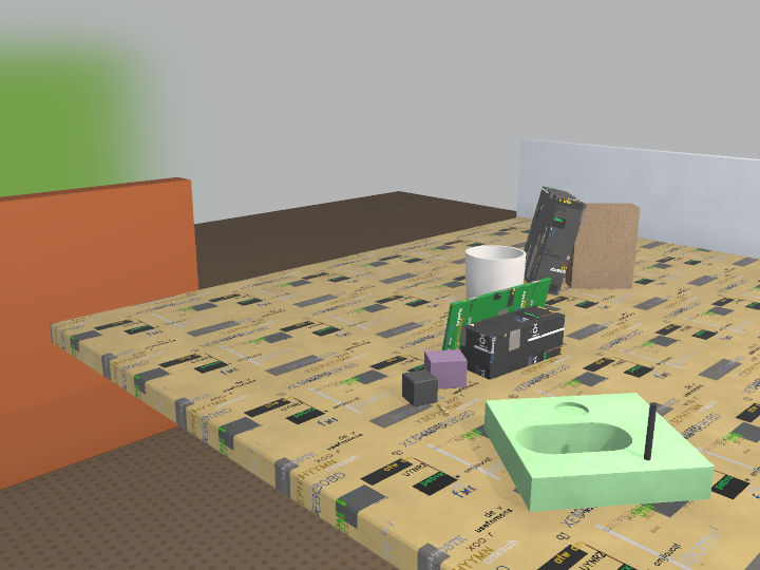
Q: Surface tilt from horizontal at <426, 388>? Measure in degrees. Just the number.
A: 90
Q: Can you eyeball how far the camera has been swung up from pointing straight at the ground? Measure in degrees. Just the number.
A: 73
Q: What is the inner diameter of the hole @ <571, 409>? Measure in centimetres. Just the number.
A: 3.3
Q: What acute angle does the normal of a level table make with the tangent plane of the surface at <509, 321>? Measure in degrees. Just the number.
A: 90
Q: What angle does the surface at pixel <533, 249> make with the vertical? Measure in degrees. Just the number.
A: 13
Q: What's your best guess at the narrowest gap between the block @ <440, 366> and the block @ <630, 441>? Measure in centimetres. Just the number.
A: 10.1
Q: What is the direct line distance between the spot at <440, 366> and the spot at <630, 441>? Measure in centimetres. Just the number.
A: 23.4
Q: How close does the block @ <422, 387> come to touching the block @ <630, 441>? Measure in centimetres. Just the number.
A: 7.4
